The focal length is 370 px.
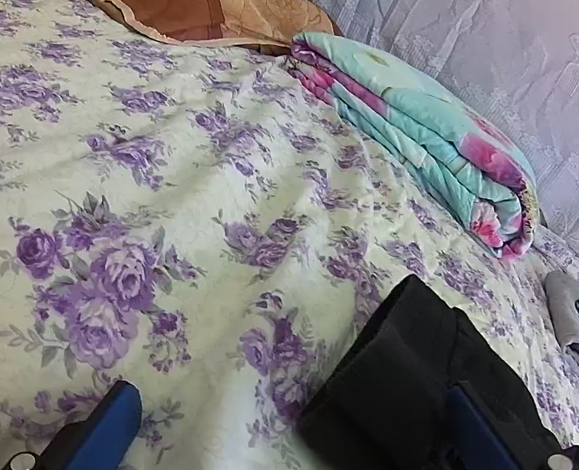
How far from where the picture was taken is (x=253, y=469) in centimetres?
9.3

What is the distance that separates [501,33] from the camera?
0.65 metres

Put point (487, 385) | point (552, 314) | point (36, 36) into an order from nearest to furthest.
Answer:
point (487, 385), point (36, 36), point (552, 314)

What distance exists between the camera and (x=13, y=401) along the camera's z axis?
6.9 centimetres

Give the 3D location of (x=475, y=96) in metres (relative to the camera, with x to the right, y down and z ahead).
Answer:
(0.422, -0.334, 0.734)

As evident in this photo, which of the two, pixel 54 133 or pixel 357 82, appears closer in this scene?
pixel 54 133

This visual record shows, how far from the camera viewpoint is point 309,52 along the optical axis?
52.2cm

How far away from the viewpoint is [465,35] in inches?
27.31

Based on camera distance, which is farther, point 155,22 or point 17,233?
point 155,22

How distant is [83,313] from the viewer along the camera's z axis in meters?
0.10

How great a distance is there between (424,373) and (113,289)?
0.12m

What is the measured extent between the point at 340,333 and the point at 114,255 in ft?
0.34

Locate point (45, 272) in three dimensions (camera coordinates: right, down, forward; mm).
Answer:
(-80, 10, 102)

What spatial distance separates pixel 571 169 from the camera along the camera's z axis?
660 millimetres

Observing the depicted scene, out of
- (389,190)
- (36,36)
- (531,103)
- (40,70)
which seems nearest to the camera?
(40,70)

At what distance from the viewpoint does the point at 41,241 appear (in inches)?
4.25

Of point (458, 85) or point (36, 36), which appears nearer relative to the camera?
point (36, 36)

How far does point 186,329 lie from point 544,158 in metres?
0.87

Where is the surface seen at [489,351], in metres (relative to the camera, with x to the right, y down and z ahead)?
(0.109, 0.060, 0.170)

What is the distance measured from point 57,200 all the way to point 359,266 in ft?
0.53

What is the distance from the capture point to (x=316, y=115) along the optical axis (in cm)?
44.2

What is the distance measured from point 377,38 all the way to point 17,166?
2.897 feet

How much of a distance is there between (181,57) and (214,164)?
0.20 meters
